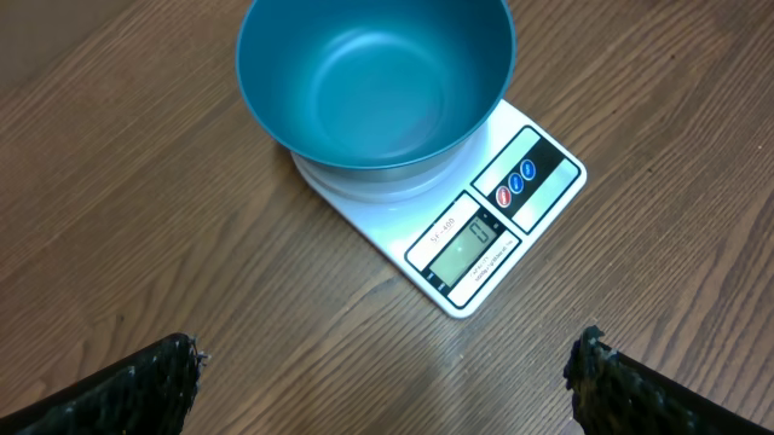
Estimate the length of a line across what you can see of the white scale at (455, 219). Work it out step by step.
Actual size: about 15.0 cm
Edges: (373, 243), (506, 102)
Size in pixels = sqrt((506 - 373)^2 + (243 - 102)^2) = 194 px
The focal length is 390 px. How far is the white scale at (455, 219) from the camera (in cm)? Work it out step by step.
Depth = focal length * actual size / size in pixels = 390 * 15.0 / 194 = 30.2 cm
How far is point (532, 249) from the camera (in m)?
0.29
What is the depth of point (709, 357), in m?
0.27
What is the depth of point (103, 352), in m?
0.29
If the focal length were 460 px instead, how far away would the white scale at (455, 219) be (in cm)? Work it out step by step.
Depth = focal length * actual size / size in pixels = 460 * 15.0 / 194 = 35.6 cm
